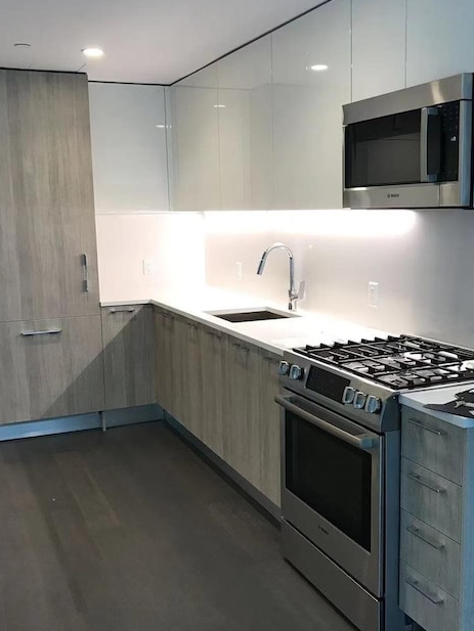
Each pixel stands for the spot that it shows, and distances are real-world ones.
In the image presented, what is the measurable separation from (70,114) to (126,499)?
253 centimetres

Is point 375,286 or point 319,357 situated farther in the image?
point 375,286

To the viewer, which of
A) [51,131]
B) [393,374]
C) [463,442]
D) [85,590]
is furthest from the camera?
[51,131]

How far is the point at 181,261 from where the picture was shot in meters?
5.52

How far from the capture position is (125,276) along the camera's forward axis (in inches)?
212

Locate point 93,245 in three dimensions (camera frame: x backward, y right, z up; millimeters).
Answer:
(-4986, -975, 474)

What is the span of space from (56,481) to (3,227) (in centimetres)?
167

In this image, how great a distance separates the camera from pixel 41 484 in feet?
13.9

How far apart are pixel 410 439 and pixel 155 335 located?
3.01 m

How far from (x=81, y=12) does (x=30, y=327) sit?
2.20 meters

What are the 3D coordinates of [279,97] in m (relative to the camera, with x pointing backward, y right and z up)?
(-3.72, 0.22, 1.11)

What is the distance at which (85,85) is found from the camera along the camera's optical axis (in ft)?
15.9

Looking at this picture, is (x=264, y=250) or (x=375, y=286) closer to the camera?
(x=375, y=286)

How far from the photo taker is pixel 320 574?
2885mm

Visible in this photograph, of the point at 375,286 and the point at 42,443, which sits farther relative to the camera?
the point at 42,443

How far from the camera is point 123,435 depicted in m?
5.12

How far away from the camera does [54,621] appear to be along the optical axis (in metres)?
2.81

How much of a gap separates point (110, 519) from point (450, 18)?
2760 millimetres

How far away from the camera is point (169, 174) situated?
5381mm

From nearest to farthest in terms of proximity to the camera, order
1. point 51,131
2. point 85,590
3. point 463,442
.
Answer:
point 463,442, point 85,590, point 51,131

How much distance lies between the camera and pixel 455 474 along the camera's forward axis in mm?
2177

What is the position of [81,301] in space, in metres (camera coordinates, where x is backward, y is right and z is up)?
(-5.00, -1.06, 0.10)

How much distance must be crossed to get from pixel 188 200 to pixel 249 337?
194cm
